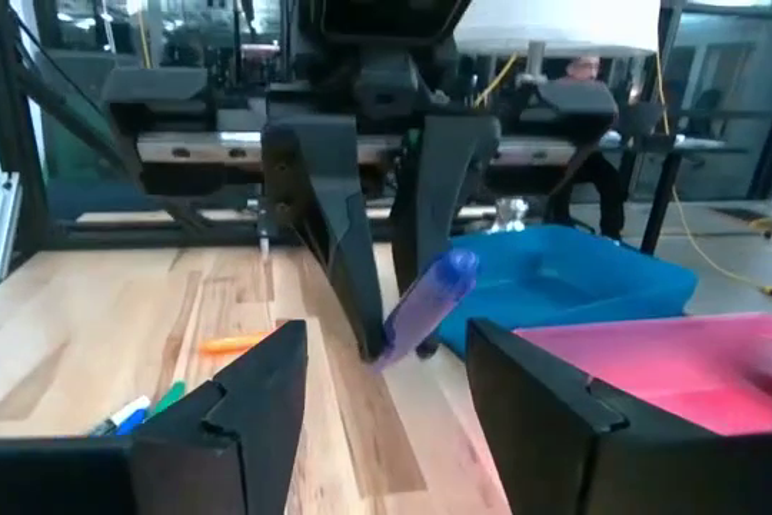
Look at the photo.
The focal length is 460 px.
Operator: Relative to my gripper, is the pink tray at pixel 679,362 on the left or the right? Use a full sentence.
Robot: To bring the tool in line with the pink tray at pixel 679,362, nudge it right.
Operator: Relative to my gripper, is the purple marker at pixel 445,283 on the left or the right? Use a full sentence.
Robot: To bring the tool in line with the purple marker at pixel 445,283, nudge it right.
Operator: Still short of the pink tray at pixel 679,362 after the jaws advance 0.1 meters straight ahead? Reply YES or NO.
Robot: YES.
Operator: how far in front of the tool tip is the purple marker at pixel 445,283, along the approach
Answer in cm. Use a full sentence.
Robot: The gripper's remaining advance to be level with the purple marker at pixel 445,283 is 0.6 centimeters.
